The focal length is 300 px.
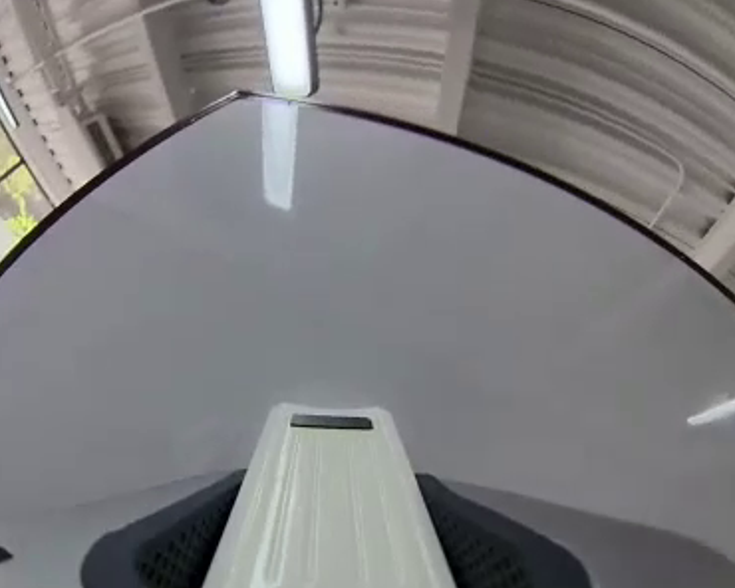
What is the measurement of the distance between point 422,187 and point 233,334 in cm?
19.9

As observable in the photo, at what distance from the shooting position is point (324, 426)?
0.343ft

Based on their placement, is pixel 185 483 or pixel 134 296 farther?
pixel 134 296

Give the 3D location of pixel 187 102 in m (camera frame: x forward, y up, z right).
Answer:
(1.584, 1.285, -1.137)

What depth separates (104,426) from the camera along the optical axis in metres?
0.098

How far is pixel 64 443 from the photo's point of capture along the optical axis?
94 mm

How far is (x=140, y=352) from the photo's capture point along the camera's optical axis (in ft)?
0.385

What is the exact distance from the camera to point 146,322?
0.410ft

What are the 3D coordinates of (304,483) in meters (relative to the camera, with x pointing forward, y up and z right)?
(0.078, -0.057, -0.018)

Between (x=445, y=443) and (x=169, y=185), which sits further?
(x=169, y=185)

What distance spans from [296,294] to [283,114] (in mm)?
283

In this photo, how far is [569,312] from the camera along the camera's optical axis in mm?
183

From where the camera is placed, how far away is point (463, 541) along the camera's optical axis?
0.200 feet

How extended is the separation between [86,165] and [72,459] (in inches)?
124.47

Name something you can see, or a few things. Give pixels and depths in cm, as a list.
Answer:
- eraser (326, 493): 7.6 cm

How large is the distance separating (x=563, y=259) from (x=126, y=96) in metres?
2.806

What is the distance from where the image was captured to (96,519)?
7.8 cm

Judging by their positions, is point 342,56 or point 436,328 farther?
point 342,56
